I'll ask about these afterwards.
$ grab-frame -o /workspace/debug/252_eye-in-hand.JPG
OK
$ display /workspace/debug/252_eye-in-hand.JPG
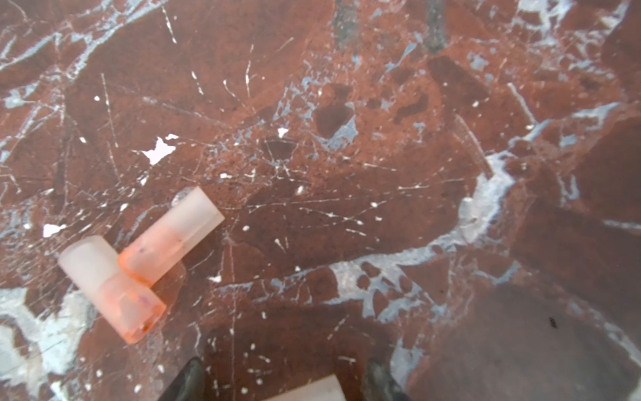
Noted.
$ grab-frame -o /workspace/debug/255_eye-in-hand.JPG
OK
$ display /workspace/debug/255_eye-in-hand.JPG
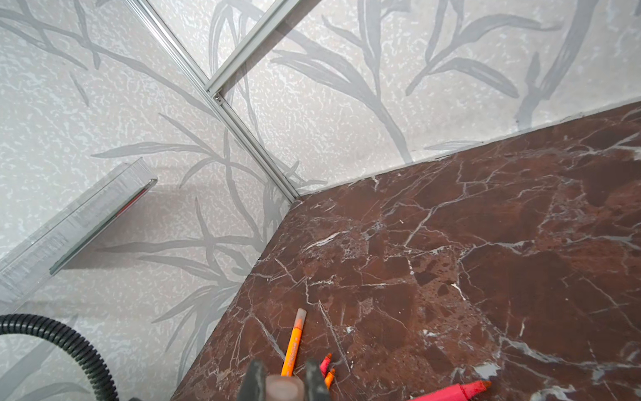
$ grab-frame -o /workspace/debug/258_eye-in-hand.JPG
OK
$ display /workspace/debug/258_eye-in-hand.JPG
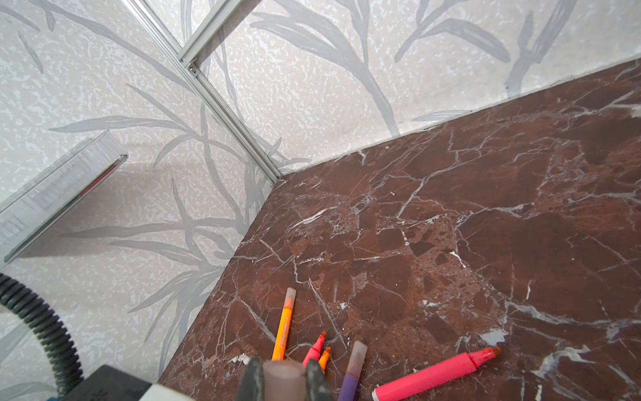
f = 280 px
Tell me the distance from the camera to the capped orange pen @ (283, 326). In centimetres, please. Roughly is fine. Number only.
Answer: 42
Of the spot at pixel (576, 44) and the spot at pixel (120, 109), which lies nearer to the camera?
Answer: spot at pixel (576, 44)
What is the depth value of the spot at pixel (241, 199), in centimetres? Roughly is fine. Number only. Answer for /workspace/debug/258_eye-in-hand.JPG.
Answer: 80
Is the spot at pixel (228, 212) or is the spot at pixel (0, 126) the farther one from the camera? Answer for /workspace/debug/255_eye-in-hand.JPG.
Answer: spot at pixel (228, 212)
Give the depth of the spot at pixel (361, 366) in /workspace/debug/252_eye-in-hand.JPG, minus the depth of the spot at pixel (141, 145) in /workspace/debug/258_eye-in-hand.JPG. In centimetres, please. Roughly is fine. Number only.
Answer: -51
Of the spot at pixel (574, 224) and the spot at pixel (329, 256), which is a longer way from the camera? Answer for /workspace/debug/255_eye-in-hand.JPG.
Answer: spot at pixel (329, 256)
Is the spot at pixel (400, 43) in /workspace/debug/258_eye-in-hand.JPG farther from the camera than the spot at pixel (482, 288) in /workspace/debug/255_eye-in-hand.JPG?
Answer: yes
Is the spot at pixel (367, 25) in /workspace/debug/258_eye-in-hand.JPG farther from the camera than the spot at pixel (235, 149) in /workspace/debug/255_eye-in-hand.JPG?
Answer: no
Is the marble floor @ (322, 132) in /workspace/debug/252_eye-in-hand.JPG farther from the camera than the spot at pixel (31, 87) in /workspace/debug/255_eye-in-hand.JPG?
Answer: no
